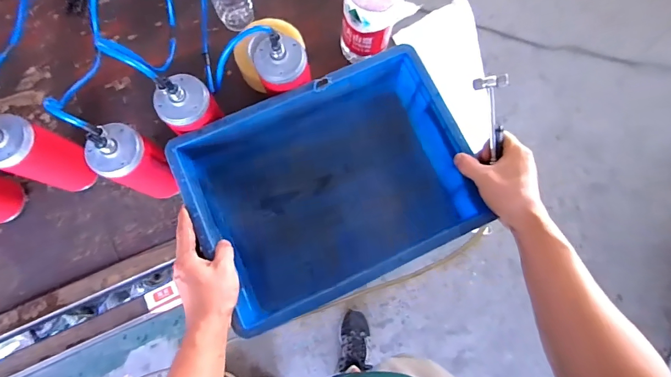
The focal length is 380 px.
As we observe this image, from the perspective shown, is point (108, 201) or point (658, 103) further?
point (658, 103)

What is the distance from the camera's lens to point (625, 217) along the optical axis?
4.776 feet

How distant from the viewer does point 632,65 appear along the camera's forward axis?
1.481 meters

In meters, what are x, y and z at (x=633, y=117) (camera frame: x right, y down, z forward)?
(1.173, -0.281, 1.484)

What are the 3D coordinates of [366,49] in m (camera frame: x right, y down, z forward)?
(0.054, -0.243, 0.658)

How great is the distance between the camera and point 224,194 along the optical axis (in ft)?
1.964

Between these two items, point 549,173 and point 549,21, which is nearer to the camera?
point 549,173

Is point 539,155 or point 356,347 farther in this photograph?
point 539,155

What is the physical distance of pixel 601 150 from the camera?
1498 millimetres

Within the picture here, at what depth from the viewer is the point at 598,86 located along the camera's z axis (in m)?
1.501

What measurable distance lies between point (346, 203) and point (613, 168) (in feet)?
4.584

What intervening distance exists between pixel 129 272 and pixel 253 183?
262 millimetres

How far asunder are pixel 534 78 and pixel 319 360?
1.405m

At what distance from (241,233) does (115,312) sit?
9.70 inches

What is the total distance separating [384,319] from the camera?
1.371 metres

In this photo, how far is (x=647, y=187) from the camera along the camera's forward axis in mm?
1467

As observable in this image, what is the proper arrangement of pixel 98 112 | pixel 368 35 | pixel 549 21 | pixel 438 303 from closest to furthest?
pixel 368 35 → pixel 98 112 → pixel 438 303 → pixel 549 21

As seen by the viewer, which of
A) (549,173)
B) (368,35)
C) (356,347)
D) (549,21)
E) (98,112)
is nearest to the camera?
(368,35)

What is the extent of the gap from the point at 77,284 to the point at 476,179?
0.668 meters

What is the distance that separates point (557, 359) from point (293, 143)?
45.1 centimetres

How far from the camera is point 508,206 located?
1.607 feet

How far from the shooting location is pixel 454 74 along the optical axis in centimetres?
101.8

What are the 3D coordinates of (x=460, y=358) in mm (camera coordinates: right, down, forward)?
(426, 580, 1288)
